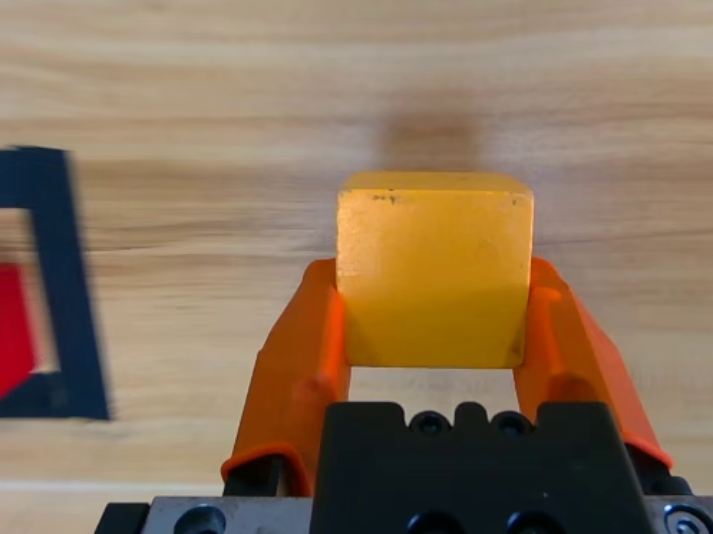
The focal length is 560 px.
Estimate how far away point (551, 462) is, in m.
0.07
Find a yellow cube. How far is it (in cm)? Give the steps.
Pixel: (432, 244)
Edges: (338, 268), (529, 271)
Span in the image = sqrt((529 - 338)^2 + (271 - 268)^2) = 191 px
Actual span: about 4.0 cm
Distance = focal length * actual span / span in the image = 560 * 4.0 / 191 = 11.7 cm
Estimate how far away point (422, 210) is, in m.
0.12
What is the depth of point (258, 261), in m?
0.19
